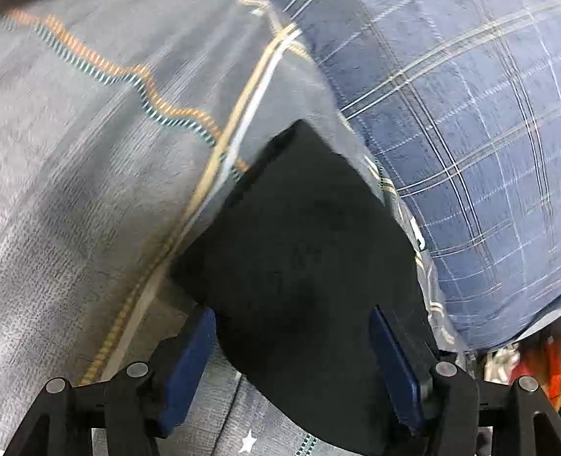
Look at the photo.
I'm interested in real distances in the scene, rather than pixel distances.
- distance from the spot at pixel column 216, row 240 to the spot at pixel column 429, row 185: 0.373 m
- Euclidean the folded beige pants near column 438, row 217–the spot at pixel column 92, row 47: not visible
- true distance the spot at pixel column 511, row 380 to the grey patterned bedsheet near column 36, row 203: 1.044 m
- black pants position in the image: column 306, row 272
